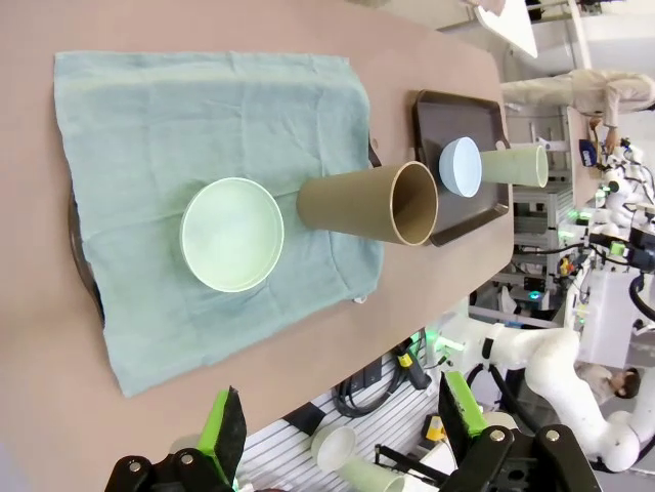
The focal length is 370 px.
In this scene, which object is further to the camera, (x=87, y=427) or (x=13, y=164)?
(x=87, y=427)

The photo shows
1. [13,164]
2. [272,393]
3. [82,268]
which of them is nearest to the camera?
[13,164]

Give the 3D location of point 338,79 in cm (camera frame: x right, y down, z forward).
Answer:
(2.2, -24.7, 48.7)

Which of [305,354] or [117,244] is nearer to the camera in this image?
[117,244]

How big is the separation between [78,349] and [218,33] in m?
0.389

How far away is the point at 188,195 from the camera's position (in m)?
0.374

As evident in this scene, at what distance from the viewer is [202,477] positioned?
3.41 inches

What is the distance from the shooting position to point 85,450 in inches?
12.56

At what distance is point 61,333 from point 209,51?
1.148 feet

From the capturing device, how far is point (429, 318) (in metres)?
0.762

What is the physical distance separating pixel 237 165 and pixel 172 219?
0.103 m

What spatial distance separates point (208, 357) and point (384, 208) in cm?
26.3

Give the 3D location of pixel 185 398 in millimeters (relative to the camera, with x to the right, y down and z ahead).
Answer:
(-170, 179, 417)

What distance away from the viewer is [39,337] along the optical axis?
282 millimetres

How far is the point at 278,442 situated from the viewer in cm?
70.4

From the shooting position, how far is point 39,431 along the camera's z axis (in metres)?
0.278

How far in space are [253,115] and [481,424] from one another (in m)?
0.412

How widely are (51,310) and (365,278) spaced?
41.5 centimetres

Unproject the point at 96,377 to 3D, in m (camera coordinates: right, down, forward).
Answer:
(-0.242, 0.132, 0.331)

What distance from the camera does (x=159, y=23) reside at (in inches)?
12.81

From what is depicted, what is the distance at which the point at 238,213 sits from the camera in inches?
15.53

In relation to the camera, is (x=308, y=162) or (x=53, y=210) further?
(x=308, y=162)

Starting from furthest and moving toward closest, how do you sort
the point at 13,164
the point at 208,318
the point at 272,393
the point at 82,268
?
the point at 272,393
the point at 208,318
the point at 82,268
the point at 13,164
